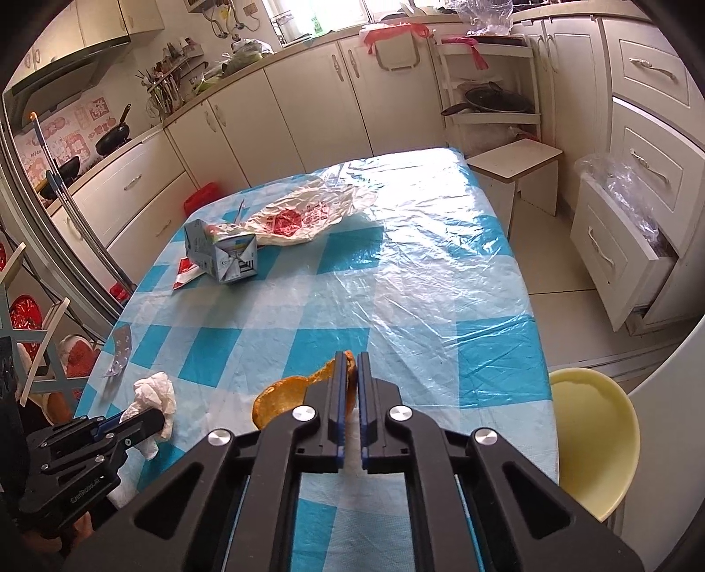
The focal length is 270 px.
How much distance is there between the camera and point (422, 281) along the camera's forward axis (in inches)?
7.46

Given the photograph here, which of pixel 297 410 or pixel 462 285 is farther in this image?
pixel 462 285

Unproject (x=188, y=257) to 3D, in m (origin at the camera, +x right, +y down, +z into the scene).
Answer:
(-0.206, -0.048, 0.295)

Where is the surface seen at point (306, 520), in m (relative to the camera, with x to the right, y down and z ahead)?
(-0.023, 0.114, 0.100)

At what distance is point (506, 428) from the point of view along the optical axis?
105mm

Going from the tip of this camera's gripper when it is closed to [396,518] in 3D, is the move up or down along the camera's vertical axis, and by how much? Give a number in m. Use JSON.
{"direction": "down", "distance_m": 0.066}

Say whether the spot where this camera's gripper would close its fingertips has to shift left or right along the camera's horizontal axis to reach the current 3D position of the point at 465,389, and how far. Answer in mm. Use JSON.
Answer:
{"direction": "right", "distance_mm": 58}

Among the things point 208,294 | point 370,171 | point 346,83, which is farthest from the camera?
point 346,83

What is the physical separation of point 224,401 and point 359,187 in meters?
0.24

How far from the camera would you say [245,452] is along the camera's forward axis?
0.07 metres

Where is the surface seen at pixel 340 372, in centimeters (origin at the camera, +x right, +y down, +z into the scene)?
(-0.5, 3.0, 10.3)

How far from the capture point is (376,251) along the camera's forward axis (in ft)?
0.74

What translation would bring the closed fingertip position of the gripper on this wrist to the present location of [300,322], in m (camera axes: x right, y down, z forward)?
(-0.040, -0.016, 0.068)

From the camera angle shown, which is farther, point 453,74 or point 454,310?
point 453,74

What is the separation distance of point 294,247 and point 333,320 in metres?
0.11

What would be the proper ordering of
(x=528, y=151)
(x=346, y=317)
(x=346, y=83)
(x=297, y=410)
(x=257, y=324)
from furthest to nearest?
(x=346, y=83)
(x=528, y=151)
(x=257, y=324)
(x=346, y=317)
(x=297, y=410)

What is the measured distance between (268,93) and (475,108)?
36.34 inches

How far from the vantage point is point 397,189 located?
28.8 cm

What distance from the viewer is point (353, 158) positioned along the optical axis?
1.22 metres

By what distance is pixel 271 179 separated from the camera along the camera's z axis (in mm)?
1371

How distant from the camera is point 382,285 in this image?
19.8cm

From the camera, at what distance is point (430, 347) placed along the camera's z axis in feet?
0.50

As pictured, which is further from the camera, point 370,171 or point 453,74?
point 453,74

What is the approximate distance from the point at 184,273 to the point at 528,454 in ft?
1.29

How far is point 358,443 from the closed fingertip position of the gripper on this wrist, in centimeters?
4.0

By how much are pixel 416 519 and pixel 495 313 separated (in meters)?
0.14

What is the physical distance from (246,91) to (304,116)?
34.3 centimetres
